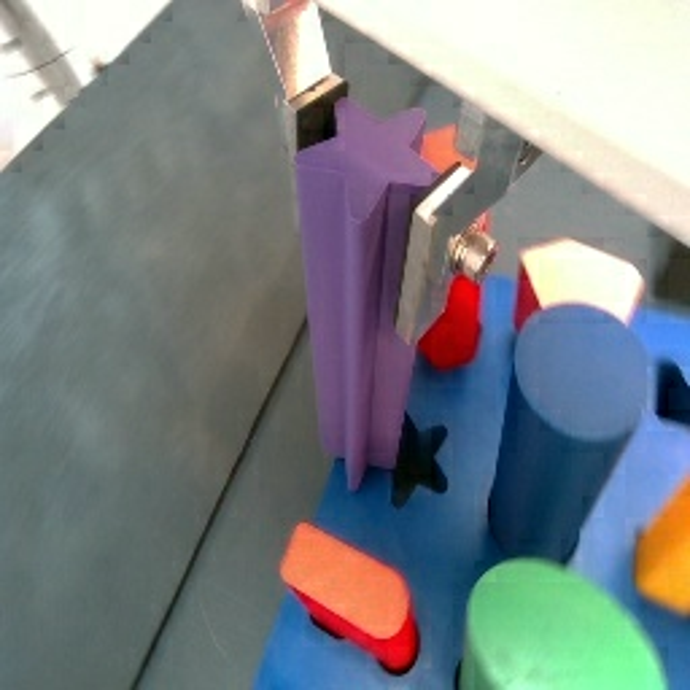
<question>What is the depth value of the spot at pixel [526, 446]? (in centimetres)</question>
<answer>14.4 centimetres or so.</answer>
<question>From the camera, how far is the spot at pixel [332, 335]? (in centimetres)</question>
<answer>The spot at pixel [332, 335] sits about 16.7 centimetres away.</answer>
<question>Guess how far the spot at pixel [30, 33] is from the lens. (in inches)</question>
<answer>I'd say 15.1 inches.</answer>
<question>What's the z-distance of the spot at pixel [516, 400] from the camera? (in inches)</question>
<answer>5.6 inches.</answer>
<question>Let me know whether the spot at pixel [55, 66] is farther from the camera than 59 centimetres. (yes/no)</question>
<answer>no</answer>
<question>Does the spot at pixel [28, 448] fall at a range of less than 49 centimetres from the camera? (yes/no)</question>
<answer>yes</answer>
